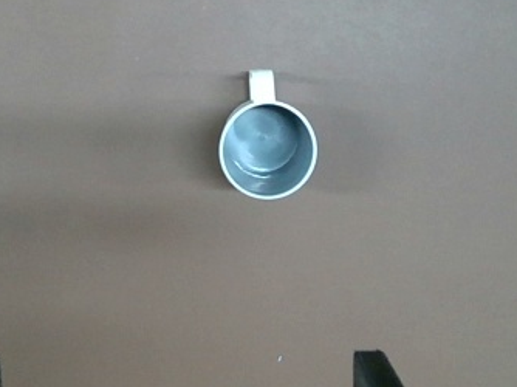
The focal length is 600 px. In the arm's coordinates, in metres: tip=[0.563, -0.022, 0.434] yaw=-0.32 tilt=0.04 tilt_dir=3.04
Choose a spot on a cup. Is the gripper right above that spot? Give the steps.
Cup: at (267, 146)
Going straight down, the gripper lands at: (220, 156)
Offset right in the image ~ 0.044 m
Offset up in the image ~ 0.004 m
Image right, in the arm's axes = (cos(yaw), sin(yaw)) = (cos(-0.32), sin(-0.32)) = (0.949, -0.315)
Image up, in the arm's axes = (-sin(yaw), cos(yaw)) = (0.315, 0.949)
Move = offset right * image right + offset up * image up = 0.044 * (0.949, -0.315) + 0.004 * (0.315, 0.949) = (0.043, -0.010) m
Goal = tip + move = (0.563, -0.022) + (0.043, -0.010) = (0.606, -0.032) m
Distance to move = sqrt(0.043**2 + (-0.010)**2) = 0.044 m
Lined up (within 0.02 m)? 0.044 >= 0.02, so no
